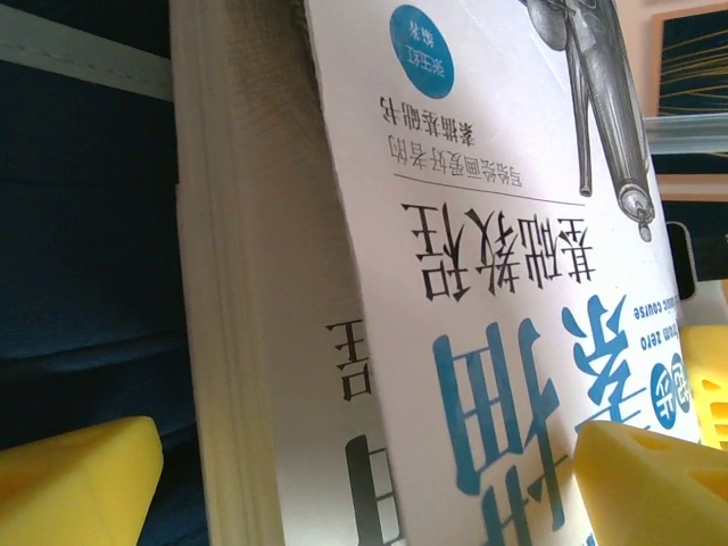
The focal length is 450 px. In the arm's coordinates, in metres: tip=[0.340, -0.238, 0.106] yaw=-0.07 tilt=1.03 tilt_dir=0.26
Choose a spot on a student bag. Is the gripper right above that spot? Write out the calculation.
Student bag: at (80, 228)
Where the gripper would land: (368, 439)
Gap right in the picture ≈ -0.025 m
Gap up in the picture ≈ 0.043 m
Picture right, in the arm's axes = (cos(yaw), sin(yaw)) = (cos(-0.07), sin(-0.07)) = (0.998, -0.070)
Picture up, in the arm's axes = (-sin(yaw), cos(yaw)) = (0.070, 0.998)
Move = gap right × picture right + gap up × picture up = -0.025 × (0.998, -0.070) + 0.043 × (0.070, 0.998) = (-0.022, 0.045) m
Target = tip + move = (0.340, -0.238) + (-0.022, 0.045) = (0.318, -0.193) m
Distance to move = √((-0.022)² + 0.045²) = 0.050 m
Lined up (within 0.02 m)? 0.050 ≥ 0.02, so no
